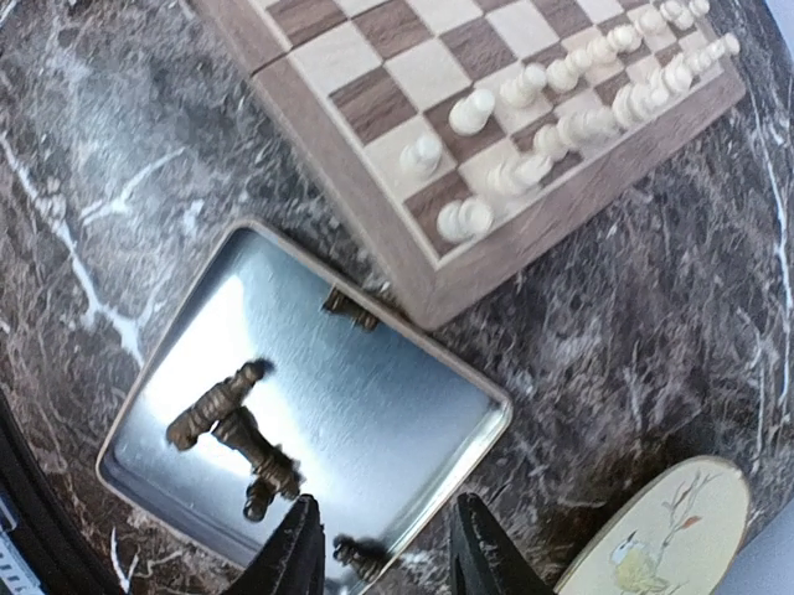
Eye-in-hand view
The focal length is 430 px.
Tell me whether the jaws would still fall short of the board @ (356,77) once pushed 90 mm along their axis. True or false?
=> true
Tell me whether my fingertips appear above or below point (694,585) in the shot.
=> above
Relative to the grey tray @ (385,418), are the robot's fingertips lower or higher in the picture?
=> lower
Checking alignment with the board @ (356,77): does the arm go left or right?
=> left
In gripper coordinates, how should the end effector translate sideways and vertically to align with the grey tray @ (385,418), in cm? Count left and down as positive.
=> (0.1, 6.0)
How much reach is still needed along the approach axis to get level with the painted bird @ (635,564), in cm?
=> 6.5
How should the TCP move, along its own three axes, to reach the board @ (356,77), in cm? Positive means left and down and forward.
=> (1.4, -10.2, 13.7)
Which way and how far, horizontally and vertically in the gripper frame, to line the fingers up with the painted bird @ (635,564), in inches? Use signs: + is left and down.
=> (-7.2, 7.5)
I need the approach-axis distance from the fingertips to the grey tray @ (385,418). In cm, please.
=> 10.3
